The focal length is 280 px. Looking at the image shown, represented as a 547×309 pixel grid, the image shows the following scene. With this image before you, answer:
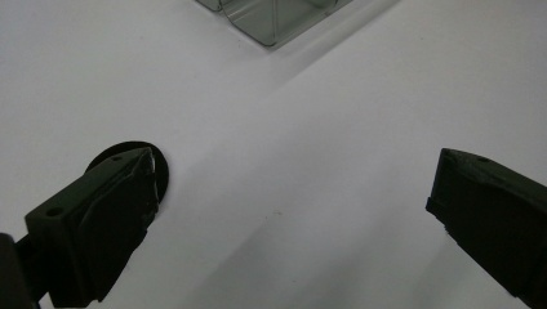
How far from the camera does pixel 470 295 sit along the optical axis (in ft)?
0.381

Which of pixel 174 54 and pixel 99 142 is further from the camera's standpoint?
pixel 174 54

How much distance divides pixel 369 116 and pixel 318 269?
9.2 centimetres

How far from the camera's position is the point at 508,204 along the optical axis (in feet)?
0.211

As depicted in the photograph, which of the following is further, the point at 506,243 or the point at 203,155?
the point at 203,155

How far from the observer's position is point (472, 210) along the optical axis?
7.4 centimetres

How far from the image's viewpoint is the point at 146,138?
0.537ft

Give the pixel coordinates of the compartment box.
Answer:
[271, 22]

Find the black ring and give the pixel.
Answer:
(160, 169)

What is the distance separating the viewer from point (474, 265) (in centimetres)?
12.2

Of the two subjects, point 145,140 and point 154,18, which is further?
point 154,18

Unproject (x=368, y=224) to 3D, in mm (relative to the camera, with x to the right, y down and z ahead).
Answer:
(45, 33, 133)

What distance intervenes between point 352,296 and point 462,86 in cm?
14.4

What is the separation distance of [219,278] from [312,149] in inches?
3.14

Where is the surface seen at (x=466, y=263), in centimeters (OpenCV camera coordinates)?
(8.5, 4.8, 12.3)

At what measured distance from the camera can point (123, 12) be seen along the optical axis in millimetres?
229

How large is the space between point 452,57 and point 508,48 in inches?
1.60

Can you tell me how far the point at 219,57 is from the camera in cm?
19.6

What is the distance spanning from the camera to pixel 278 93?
6.96 inches
